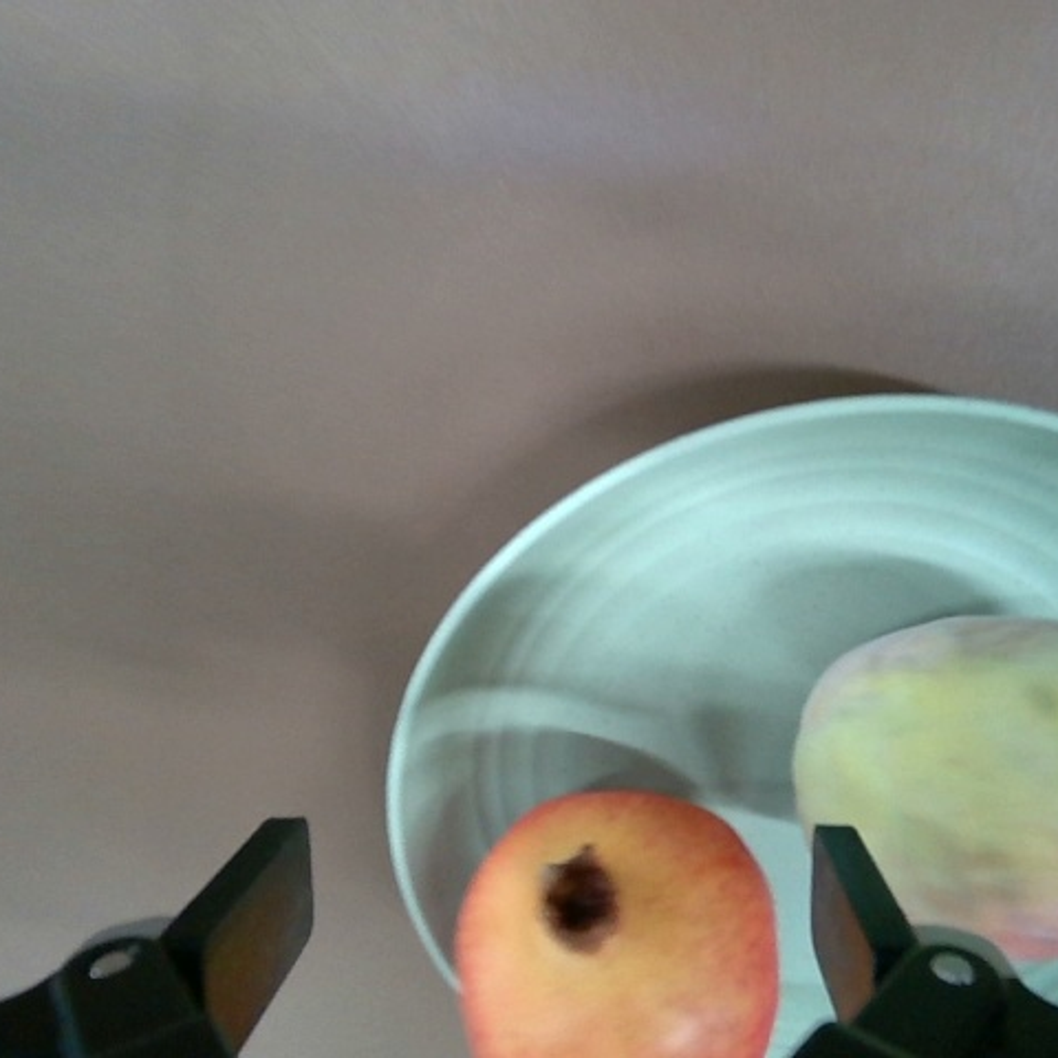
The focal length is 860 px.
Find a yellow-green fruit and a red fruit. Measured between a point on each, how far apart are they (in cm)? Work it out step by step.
Yellow-green fruit: pixel (1010, 779), depth: about 15.5 cm
Red fruit: pixel (616, 924), depth: about 16.2 cm
Difference in the image plane: about 7.8 cm
Depth difference = 16.2 - 15.5 = 0.7 cm
Distance = sqrt(difference in the image plane^2 + depth difference^2) = sqrt(7.8^2 + 0.7^2) = 7.8 cm
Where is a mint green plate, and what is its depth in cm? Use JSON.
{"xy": [644, 594], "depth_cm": 20.1}
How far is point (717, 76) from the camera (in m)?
0.167
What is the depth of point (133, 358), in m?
0.192
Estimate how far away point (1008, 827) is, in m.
0.154
